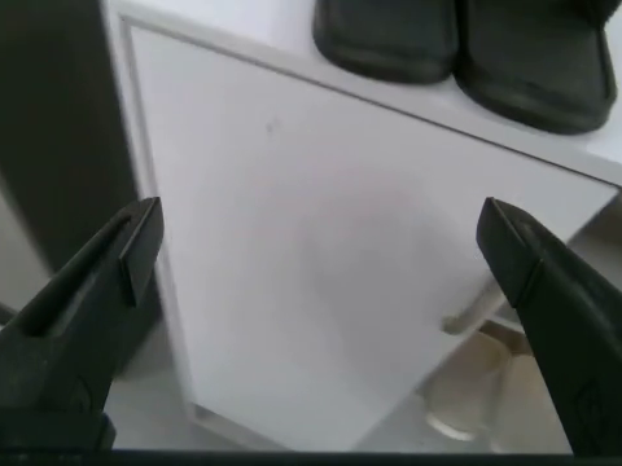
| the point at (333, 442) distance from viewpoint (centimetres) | 68.3 |
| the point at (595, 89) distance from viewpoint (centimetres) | 21.1 |
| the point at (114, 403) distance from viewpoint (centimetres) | 74.5 |
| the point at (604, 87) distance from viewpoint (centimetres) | 21.3 |
